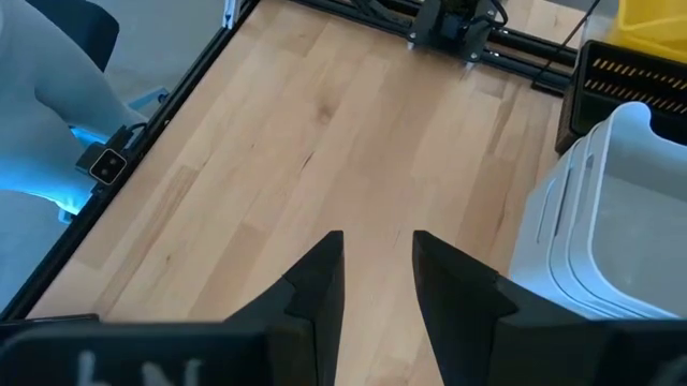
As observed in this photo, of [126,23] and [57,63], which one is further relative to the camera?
[126,23]

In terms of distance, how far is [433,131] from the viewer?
550 mm

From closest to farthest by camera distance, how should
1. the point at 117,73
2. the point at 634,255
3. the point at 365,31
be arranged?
the point at 634,255, the point at 365,31, the point at 117,73

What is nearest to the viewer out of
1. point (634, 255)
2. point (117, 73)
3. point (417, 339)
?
point (634, 255)

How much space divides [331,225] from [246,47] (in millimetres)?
361

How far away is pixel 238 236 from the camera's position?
1.582 ft

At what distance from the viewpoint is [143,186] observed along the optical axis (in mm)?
511

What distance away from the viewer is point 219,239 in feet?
1.575

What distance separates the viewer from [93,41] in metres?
1.020

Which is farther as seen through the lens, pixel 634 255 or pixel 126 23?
pixel 126 23

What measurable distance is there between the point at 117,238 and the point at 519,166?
1.940 ft

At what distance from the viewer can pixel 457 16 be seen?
56.9 cm

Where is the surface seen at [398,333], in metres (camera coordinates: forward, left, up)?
(0.435, -0.073, -0.179)

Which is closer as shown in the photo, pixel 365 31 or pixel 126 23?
pixel 365 31

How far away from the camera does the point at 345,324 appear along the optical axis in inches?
17.26

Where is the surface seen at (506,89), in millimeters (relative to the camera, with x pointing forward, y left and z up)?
(581, -278, 170)

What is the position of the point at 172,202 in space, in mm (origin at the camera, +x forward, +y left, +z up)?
(501, 242, -16)

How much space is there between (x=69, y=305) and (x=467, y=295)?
546 mm

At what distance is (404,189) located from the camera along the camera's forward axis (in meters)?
0.512

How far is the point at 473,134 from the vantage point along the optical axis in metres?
0.548

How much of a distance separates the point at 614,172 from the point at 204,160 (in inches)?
19.83

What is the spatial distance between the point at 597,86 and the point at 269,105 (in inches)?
17.47

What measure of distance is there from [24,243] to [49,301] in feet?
3.325
